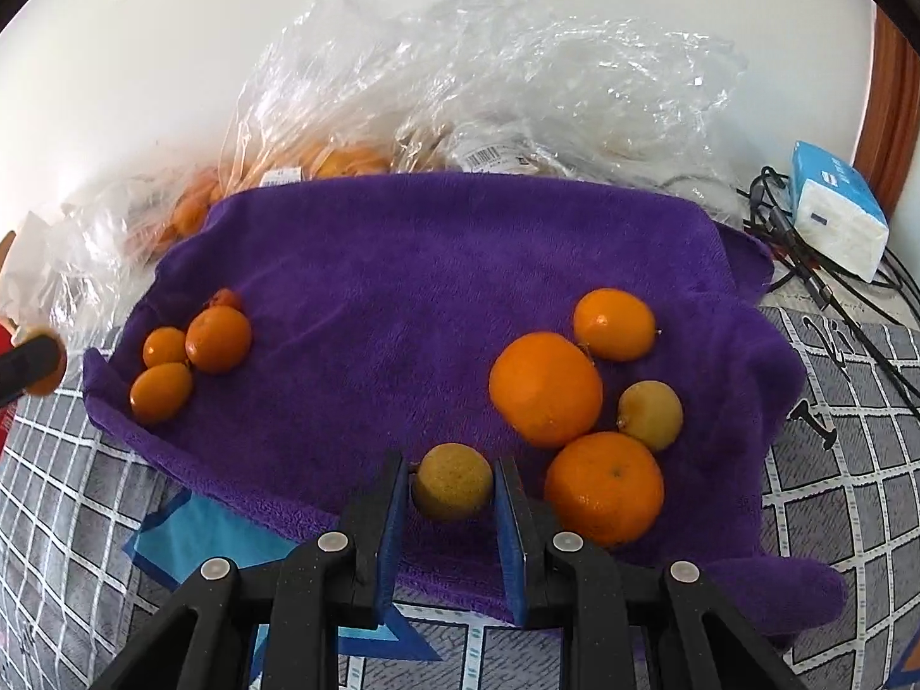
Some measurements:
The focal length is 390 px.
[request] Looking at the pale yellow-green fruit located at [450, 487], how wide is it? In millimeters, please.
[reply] 23 mm, roughly.
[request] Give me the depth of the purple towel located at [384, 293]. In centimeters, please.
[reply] 21 cm, roughly.
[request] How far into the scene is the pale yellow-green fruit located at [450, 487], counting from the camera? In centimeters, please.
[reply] Roughly 11 cm from the viewpoint.
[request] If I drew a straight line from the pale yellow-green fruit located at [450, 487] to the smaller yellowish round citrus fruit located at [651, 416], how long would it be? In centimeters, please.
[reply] Approximately 7 cm.
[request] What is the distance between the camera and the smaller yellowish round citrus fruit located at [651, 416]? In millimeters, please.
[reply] The camera is 125 mm from the smaller yellowish round citrus fruit located at [651, 416].
